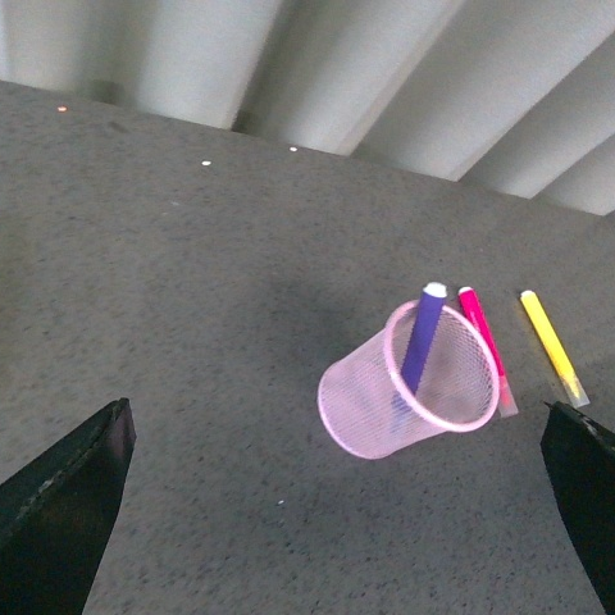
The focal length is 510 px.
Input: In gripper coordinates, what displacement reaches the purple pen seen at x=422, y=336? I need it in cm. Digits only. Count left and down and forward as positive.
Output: (-8.1, 11.3, 20.9)
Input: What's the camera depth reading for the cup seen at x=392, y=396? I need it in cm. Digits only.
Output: 30.8
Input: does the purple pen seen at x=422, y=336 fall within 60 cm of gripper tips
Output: Yes
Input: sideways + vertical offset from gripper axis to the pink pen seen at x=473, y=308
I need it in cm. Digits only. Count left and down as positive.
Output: (-17.6, 17.8)
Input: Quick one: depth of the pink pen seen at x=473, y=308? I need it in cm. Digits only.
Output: 50.6
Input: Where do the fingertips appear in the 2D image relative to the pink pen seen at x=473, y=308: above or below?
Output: Below
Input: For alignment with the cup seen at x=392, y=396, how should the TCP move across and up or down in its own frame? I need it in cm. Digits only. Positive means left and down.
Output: (-5.5, 12.7)
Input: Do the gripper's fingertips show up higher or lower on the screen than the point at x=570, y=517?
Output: Higher
